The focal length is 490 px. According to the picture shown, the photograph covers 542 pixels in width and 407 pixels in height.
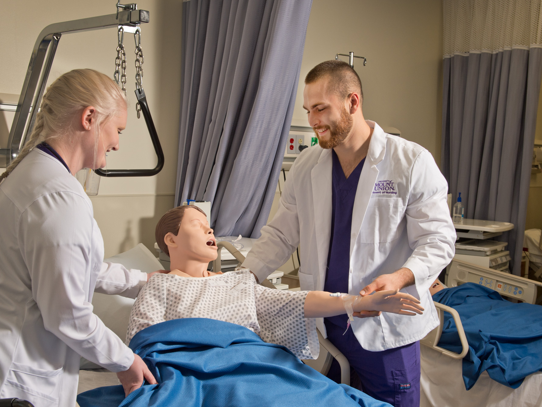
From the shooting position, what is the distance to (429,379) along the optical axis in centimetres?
251

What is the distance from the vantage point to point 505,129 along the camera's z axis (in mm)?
4028

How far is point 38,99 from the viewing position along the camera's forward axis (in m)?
2.02

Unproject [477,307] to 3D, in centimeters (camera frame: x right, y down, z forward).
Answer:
(122, 61, 291)

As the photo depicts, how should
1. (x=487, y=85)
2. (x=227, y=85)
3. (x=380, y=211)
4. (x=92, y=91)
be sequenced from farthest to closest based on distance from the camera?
1. (x=487, y=85)
2. (x=227, y=85)
3. (x=380, y=211)
4. (x=92, y=91)

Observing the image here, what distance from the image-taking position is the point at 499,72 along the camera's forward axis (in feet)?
13.5

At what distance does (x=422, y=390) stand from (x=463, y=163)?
8.16 feet

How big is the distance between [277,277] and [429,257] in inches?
38.1

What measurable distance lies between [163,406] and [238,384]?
22 centimetres

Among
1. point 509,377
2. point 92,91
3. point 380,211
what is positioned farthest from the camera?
point 509,377

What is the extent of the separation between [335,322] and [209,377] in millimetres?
584

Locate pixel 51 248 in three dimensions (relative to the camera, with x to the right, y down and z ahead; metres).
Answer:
(-0.47, 0.10, 1.06)

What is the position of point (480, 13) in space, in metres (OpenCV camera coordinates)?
(1.82, -1.65, 4.35)

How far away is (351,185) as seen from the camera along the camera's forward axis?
190 centimetres

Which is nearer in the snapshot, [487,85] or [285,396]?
[285,396]

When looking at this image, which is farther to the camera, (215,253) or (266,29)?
(266,29)

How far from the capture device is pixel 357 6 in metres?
3.94

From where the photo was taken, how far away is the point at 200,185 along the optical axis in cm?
275

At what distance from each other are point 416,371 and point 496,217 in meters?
2.69

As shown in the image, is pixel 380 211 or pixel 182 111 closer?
pixel 380 211

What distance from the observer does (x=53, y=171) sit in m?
1.12

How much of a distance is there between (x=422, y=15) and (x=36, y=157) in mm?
4189

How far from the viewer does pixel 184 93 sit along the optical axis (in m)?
2.86
